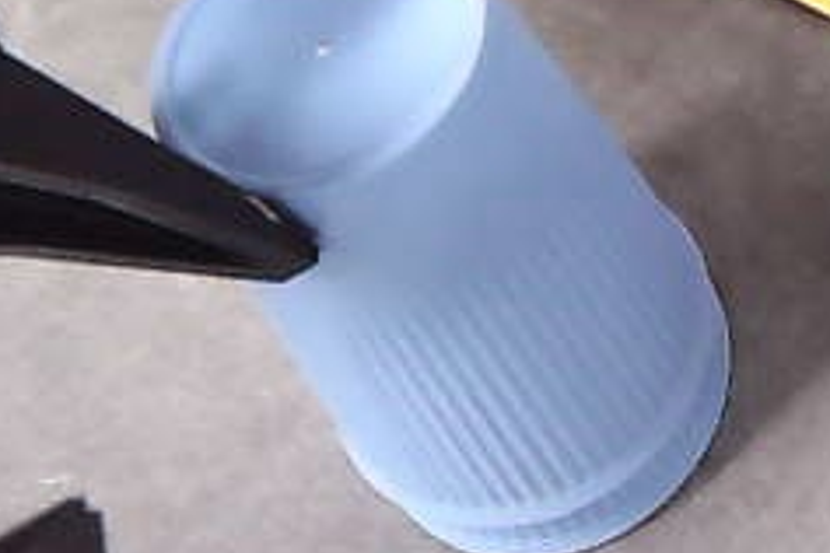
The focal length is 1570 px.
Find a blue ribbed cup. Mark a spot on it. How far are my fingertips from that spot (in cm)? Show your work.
Where the fingertips would meet: pixel (639, 545), depth ≈ 12.3 cm
Blue ribbed cup: pixel (502, 327), depth ≈ 26.2 cm
Forward = object depth - fingertip depth = 26.2 - 12.3 = 13.9 cm
Right of the fingertips ≈ -2.2 cm
Down from the fingertips ≈ -0.3 cm
Straight-line distance = √(forward² + right² + down²) = √(13.9² + (-2.2)² + (-0.3)²) = 14.1 cm
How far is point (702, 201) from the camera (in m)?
0.360
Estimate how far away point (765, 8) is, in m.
0.384
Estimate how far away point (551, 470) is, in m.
0.294
